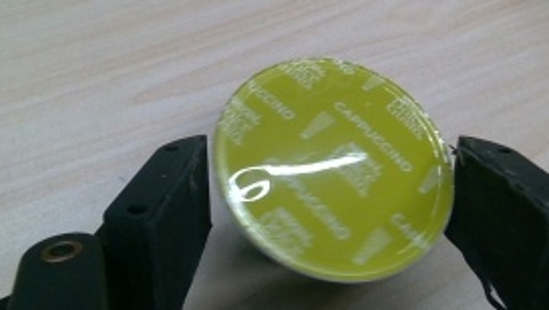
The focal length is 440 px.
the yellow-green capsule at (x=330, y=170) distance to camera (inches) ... 3.2
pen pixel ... can't see any pen
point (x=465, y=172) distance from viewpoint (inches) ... 3.5
